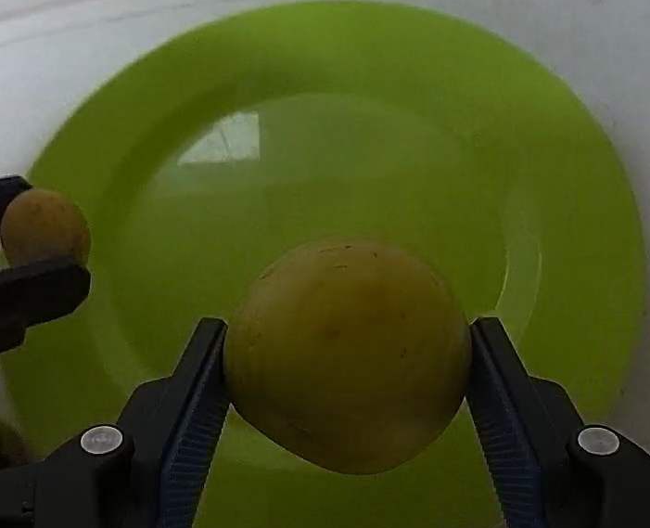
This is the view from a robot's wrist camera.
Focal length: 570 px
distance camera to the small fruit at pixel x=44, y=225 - 14.2 cm
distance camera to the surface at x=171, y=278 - 19.0 cm
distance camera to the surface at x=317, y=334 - 9.6 cm
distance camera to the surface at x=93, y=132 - 21.2 cm
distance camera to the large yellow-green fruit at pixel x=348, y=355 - 9.4 cm
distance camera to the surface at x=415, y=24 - 21.7 cm
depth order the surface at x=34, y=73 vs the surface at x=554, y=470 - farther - The surface at x=34, y=73
